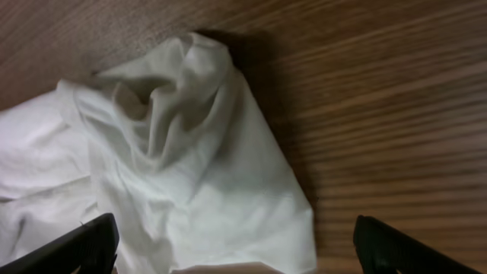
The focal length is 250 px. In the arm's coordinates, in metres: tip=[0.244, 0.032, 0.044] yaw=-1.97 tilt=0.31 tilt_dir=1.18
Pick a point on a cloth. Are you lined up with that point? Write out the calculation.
Cloth: pixel (170, 154)
Where the gripper would land: (265, 170)
Offset right in the image ≈ -0.046 m
Offset up in the image ≈ 0.010 m
Image right, in the arm's axes = (cos(yaw), sin(yaw)) = (cos(-1.97), sin(-1.97)) = (-0.389, -0.921)
Image up, in the arm's axes = (-sin(yaw), cos(yaw)) = (0.921, -0.389)
Move = offset right * image right + offset up * image up = -0.046 * (-0.389, -0.921) + 0.010 * (0.921, -0.389) = (0.027, 0.038) m
New position = tip + move = (0.244, 0.032) + (0.027, 0.038) = (0.271, 0.070) m
Length of the move = sqrt(0.027^2 + 0.038^2) = 0.047 m
Lined up (within 0.02 m)? 0.047 >= 0.02, so no
